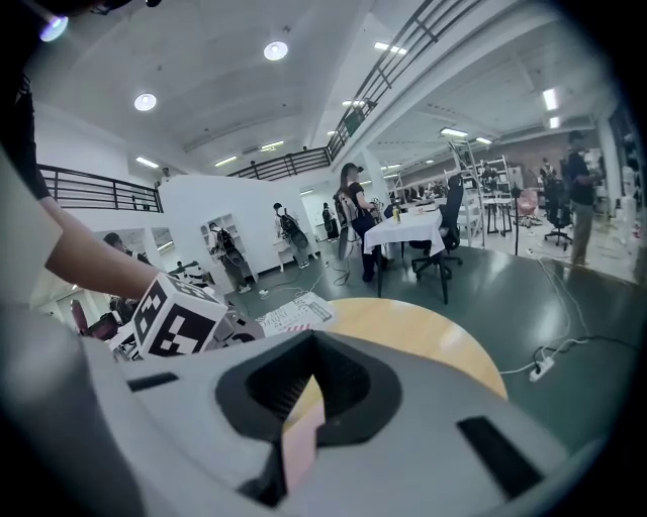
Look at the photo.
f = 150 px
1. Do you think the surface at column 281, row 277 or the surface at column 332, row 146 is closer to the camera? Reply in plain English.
The surface at column 281, row 277, it seems.
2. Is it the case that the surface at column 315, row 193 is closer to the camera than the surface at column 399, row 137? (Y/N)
N
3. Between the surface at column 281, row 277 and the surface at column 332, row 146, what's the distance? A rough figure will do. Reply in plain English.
About 4.7 m.
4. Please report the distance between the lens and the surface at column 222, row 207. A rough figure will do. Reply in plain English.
The camera is 3.4 m from the surface at column 222, row 207.
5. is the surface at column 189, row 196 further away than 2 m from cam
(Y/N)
Y
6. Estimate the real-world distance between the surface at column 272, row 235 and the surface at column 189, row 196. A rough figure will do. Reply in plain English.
2.5 m or so.
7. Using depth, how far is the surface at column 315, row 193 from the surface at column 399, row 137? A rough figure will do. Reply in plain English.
About 3.2 m, straight-line.
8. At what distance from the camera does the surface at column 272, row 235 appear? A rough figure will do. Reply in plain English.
Maybe 3.8 m.
